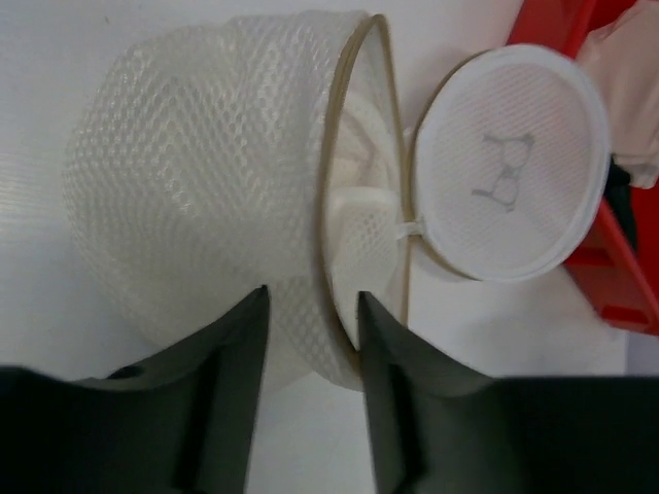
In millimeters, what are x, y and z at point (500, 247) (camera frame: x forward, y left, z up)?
(292, -126, 2)

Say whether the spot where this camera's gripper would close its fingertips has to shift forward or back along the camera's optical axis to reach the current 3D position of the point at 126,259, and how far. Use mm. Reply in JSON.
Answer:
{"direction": "forward", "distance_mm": 22}

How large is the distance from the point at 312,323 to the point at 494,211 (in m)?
0.190

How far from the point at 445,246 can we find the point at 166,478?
0.804 feet

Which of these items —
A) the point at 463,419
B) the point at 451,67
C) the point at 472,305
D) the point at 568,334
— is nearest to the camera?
the point at 463,419

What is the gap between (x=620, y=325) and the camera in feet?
1.733

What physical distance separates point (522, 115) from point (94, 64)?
0.259 m

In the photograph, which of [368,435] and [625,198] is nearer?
[368,435]

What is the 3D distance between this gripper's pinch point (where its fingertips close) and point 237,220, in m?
0.045

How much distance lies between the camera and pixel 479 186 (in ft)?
0.926

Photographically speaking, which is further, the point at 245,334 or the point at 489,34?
the point at 489,34

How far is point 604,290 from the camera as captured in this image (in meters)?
0.463

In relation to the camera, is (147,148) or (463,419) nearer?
(463,419)

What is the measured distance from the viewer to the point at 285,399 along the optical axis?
24.3 centimetres

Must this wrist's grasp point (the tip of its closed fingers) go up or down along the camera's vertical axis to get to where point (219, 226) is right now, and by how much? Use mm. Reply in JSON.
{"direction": "up", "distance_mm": 27}

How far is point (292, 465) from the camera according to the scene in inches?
9.74

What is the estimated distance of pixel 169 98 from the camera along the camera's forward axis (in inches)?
5.90

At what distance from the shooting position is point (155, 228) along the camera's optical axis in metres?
0.165

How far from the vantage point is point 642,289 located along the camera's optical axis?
40.9 cm

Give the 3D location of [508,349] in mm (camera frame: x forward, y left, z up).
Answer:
(399, -179, -99)

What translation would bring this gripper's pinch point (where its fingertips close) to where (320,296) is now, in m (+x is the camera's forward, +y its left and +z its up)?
(0.005, -0.003, 0.000)

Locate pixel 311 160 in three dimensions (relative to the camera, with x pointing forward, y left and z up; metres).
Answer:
(0.154, 0.006, 0.034)

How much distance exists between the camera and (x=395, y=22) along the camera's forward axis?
0.955 ft

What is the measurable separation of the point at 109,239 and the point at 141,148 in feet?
0.140

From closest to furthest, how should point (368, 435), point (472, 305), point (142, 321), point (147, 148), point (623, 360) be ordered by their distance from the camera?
point (147, 148) → point (142, 321) → point (368, 435) → point (472, 305) → point (623, 360)

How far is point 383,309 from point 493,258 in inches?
7.83

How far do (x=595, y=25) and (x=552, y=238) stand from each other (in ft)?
1.078
